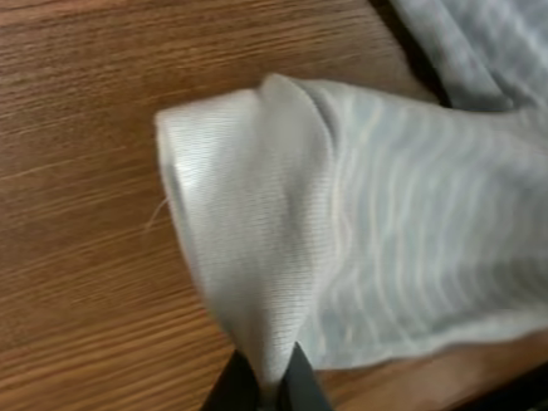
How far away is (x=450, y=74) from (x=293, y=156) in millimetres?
84

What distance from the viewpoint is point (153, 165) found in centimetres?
15.7

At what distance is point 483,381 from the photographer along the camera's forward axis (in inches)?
13.89

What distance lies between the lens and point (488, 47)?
0.182 m

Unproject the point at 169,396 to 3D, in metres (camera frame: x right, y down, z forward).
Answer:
(-0.057, 0.104, 0.218)

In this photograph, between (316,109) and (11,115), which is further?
(316,109)

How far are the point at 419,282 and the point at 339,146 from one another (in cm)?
9.1

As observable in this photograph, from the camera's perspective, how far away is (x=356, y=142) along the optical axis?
6.64 inches

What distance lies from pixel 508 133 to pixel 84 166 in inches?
7.39

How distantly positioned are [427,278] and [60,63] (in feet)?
0.616

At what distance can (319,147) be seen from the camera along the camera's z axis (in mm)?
160

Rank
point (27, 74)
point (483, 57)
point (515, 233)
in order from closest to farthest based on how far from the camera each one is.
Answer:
point (27, 74) < point (483, 57) < point (515, 233)

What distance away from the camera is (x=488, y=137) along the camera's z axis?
191 mm

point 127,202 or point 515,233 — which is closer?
point 127,202

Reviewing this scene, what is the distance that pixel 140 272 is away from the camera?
0.177 meters

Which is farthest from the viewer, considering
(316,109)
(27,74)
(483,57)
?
(483,57)

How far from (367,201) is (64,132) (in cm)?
12.2

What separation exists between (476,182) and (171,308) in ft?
0.517

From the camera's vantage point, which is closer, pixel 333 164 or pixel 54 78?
pixel 54 78

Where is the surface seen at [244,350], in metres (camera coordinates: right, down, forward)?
(-0.006, 0.030, 0.085)

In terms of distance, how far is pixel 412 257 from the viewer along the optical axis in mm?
201

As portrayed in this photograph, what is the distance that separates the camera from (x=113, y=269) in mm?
171

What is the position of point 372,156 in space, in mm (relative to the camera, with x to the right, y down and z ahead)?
(42, -21, 174)
